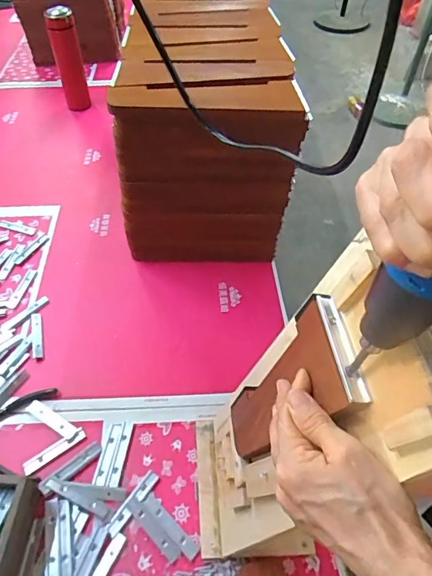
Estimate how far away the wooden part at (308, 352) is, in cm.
34.6
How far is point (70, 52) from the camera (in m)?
0.997
